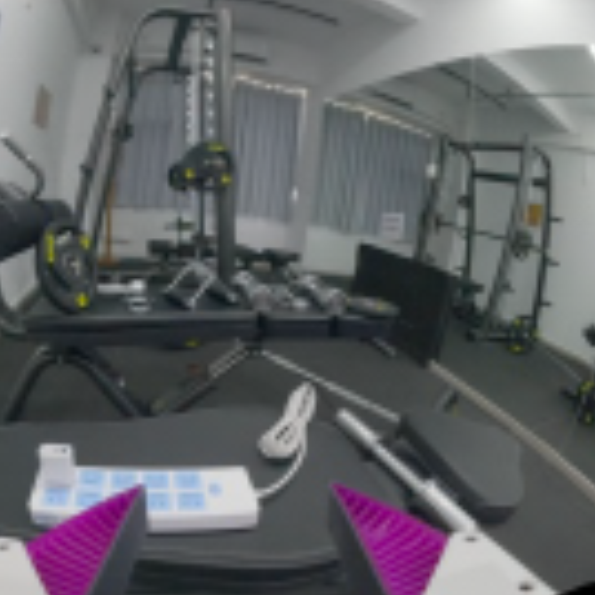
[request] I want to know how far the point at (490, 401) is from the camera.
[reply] 2.27 metres.
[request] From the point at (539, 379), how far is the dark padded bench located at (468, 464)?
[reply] 2.88 metres.
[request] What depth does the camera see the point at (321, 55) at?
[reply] 4.15 metres.
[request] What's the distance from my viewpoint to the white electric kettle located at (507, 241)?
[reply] Not in this picture.
